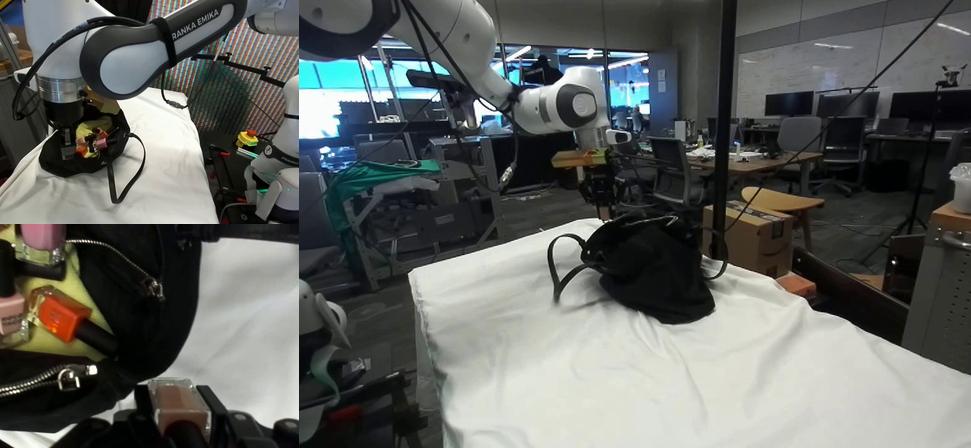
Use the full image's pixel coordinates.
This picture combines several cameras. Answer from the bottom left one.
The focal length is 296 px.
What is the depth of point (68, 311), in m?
0.224
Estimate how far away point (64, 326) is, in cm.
22.6
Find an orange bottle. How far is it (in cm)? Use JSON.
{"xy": [64, 315], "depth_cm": 22.5}
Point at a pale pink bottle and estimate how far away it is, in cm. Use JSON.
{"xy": [6, 313], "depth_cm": 22.1}
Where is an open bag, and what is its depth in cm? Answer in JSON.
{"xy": [158, 337], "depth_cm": 21.2}
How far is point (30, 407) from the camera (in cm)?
18.5
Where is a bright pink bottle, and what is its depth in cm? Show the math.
Location: (43, 232)
Opposite edges: (16, 240), (65, 240)
Span in the image = 65 - 16 = 49 px
True span ≈ 3.4 cm
Depth = focal length × true span / span in the image = 296 × 3.4 / 49 = 20.5 cm
